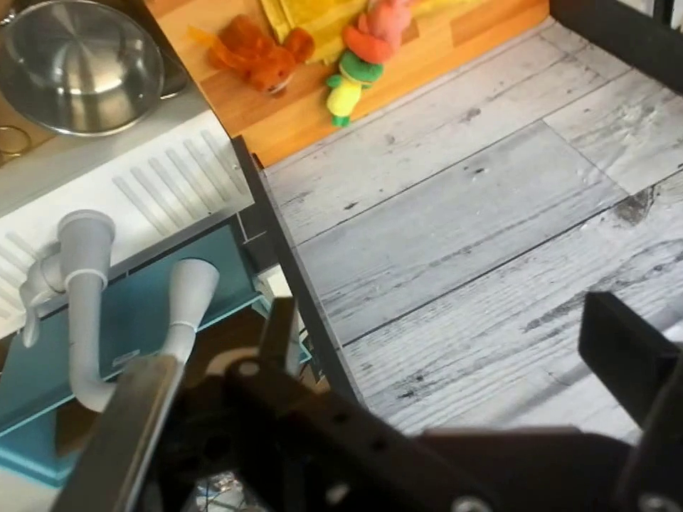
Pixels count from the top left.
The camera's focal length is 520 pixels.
<question>Q: distance between point 280,260 and point 362,427 (inches)?</question>
<answer>About 12.4 inches.</answer>
<question>Give me the range from the camera to point 501,133. Use inches.</question>
<answer>About 17.4 inches.</answer>
<question>Distance from camera to point 559,190 minus distance to point 452,376: what is it (inches)?</question>
<answer>About 2.1 inches.</answer>
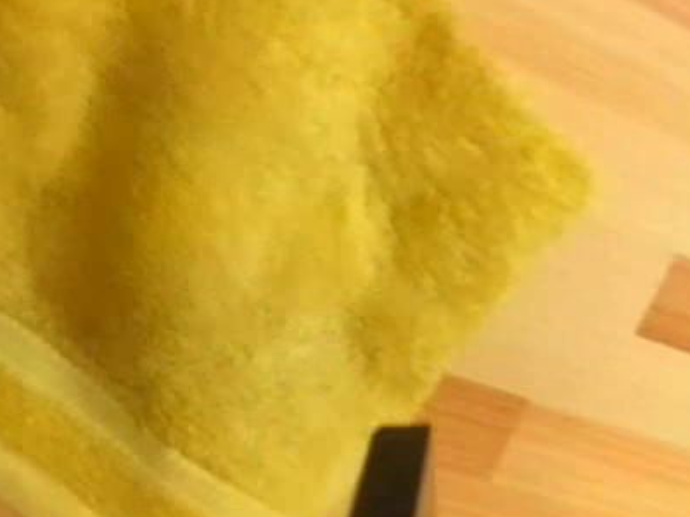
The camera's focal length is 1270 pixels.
<question>Q: distance between point 471,346 and point 365,417 (inches)?</question>
<answer>About 1.5 inches.</answer>
<question>Give me the range from the camera to point 151,374. Use inches.</question>
<answer>About 13.2 inches.</answer>
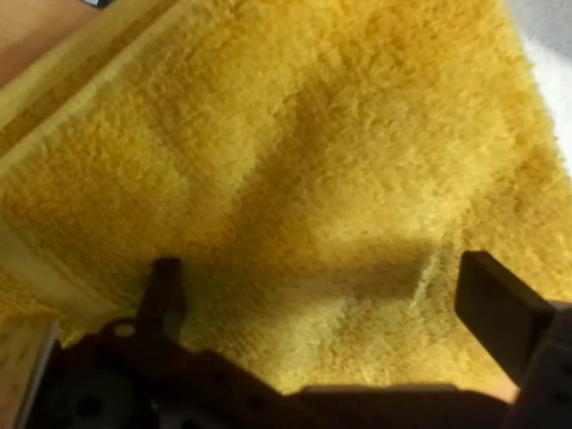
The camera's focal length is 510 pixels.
<question>Q: distance between point 514,59 and point 406,397 (inches)?</question>
<answer>About 4.5 inches.</answer>
<question>Give me the range from the camera to point 9,373. Use inches.</question>
<answer>About 3.6 inches.</answer>
